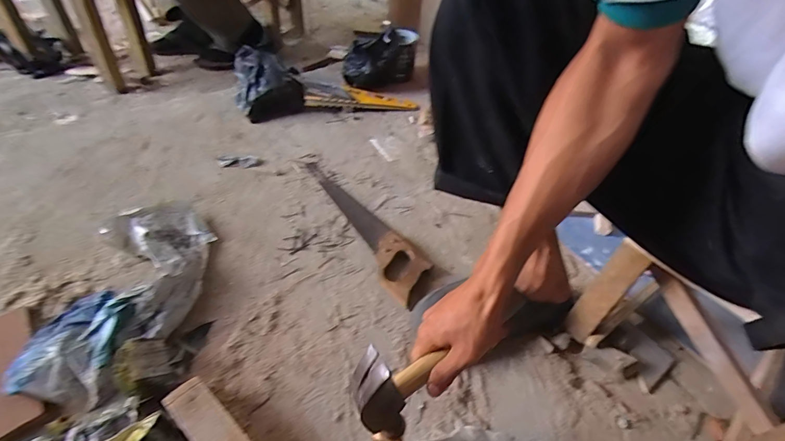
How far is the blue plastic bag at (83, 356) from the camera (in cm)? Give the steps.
Opposite edges: (106, 289), (68, 407)
Real size ≈ 17.7 cm
Size in pixels = √((106 − 68)² + (407 − 289)²) = 124 px
Focal length ≈ 390 px
Depth = focal length × real size ÷ size in pixels = 390 × 17.7 ÷ 124 = 55.7 cm
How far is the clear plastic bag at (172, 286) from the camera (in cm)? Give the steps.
Opposite edges: (160, 203), (159, 338)
Real size ≈ 23.5 cm
Size in pixels = √((160 − 159)² + (338 − 203)²) = 135 px
Depth = focal length × real size ÷ size in pixels = 390 × 23.5 ÷ 135 = 67.9 cm
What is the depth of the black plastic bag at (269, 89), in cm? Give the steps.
Opposite edges: (255, 48), (255, 123)
Real size ≈ 20.2 cm
Size in pixels = 123 − 48 = 75 px
Depth = focal length × real size ÷ size in pixels = 390 × 20.2 ÷ 75 = 105.0 cm
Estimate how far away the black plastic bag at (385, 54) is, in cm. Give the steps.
Opposite edges: (343, 59), (414, 59)
Real size ≈ 21.6 cm
Size in pixels = 414 − 343 = 71 px
Depth = focal length × real size ÷ size in pixels = 390 × 21.6 ÷ 71 = 118.6 cm
